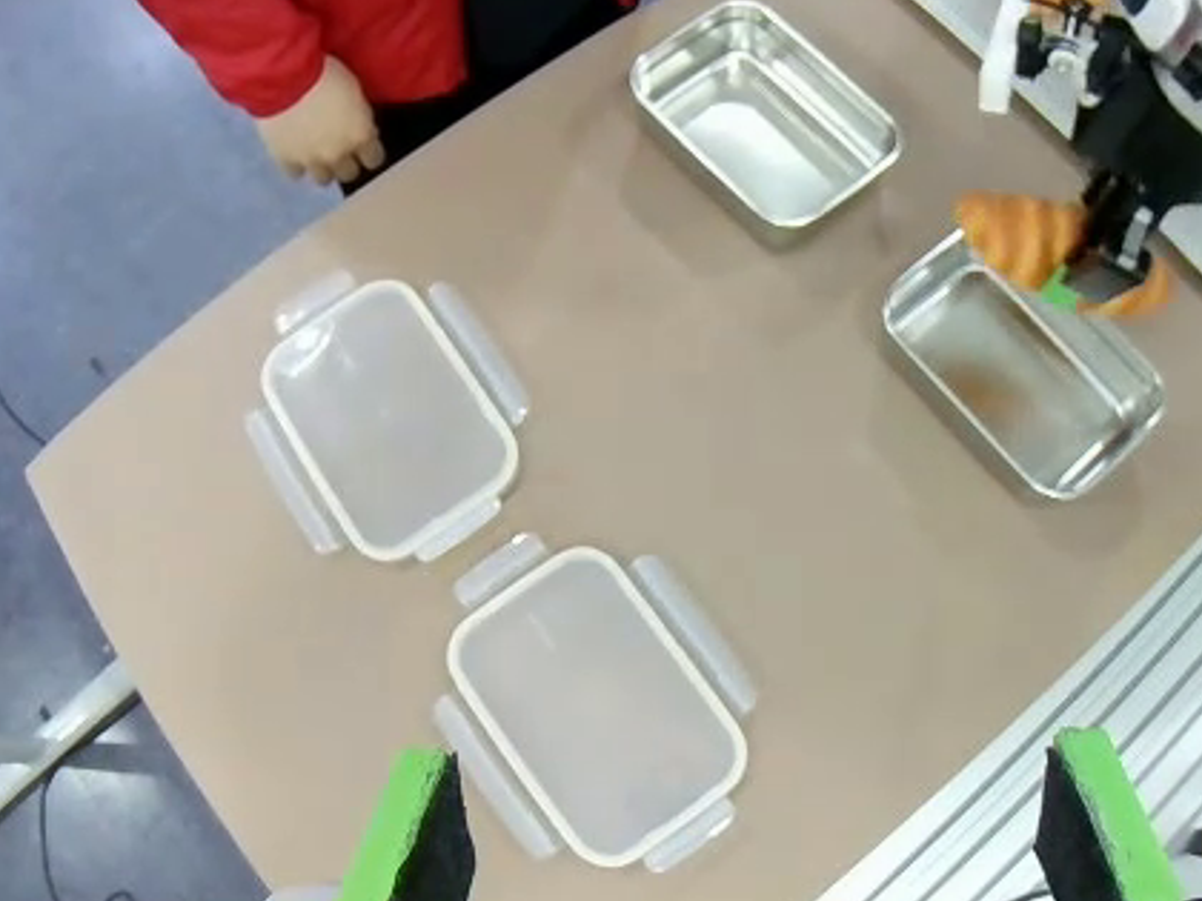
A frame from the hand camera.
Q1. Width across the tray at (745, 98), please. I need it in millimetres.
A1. around 123 millimetres

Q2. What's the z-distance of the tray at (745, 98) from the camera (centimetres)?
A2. around 76.7 centimetres

